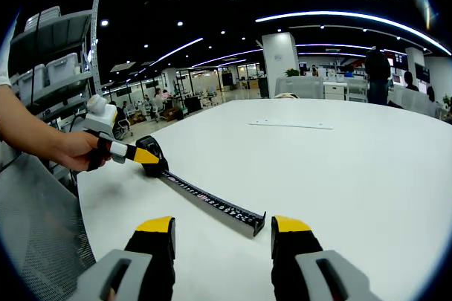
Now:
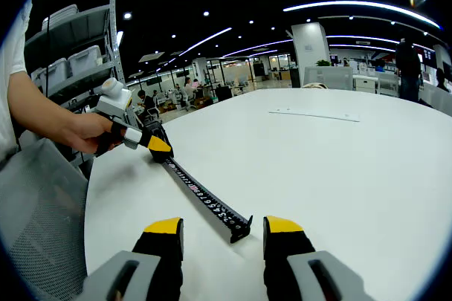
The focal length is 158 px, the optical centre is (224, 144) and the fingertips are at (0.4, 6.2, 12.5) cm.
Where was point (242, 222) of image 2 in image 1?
[258, 218]
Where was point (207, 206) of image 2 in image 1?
[223, 211]
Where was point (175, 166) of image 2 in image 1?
[175, 179]
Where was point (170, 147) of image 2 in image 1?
[160, 159]
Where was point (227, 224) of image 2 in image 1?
[246, 222]
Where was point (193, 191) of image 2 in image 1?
[204, 200]
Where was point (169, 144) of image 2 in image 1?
[162, 157]
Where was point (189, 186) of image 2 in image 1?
[198, 197]
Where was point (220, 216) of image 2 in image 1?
[237, 217]
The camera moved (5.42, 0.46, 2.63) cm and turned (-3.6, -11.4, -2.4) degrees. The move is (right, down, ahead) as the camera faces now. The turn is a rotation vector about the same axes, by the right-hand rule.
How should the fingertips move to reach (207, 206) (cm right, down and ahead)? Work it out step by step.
In image 1: (223, 211)
Lens distortion: small
Without the rotation = (223, 211) rotated by (3.6, 11.4, 2.4) degrees = (252, 201)
Disparity in x = 252 - 207 = 45 px
Pixels from centre = 252 - 224 = 28 px
Depth = (focal length * move right - pixels from centre * move ahead) / disparity = (158 * 5.42 - 28 * 2.63) / 45 = (856.36 - 73.64) / 45 = 782.72 / 45 = 17.4 cm
Right of the camera ≈ -1.9 cm
Down from the camera ≈ 7.3 cm
Offset = (right, down, depth) - fingertips = (-1.9, 7.3, 17.4) - (0.4, 6.2, 12.5) = (-2.3, 1.1, 4.9) cm
Between the fingers? no
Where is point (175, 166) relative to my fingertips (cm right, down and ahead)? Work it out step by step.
In image 1: (175, 179)
Lens distortion: small
Without the rotation = (175, 179) rotated by (3.6, 11.4, 2.4) degrees = (207, 166)
Disparity in x = 207 - 175 = 32 px
Pixels from centre = 207 - 224 = -17 px
Depth = (focal length * move right - pixels from centre * move ahead) / disparity = (158 * 5.42 - (-17) * 2.63) / 32 = (856.36 - (-44.71)) / 32 = 901.07 / 32 = 28.2 cm
Right of the camera ≈ -9.0 cm
Down from the camera ≈ 4.1 cm
Offset = (right, down, depth) - fingertips = (-9.0, 4.1, 28.2) - (0.4, 6.2, 12.5) = (-9.4, -2.1, 15.7) cm
Between the fingers? no
